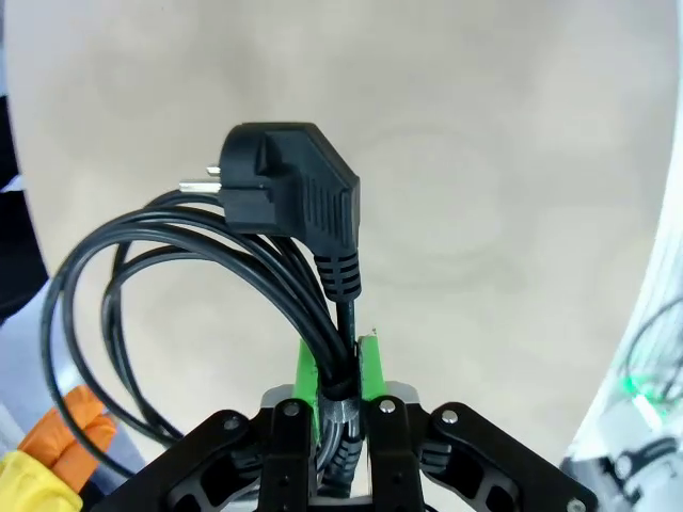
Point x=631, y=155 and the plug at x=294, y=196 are 27.8 centimeters apart.
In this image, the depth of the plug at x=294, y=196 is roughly 10.6 centimeters.
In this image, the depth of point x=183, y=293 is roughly 32.6 centimeters.
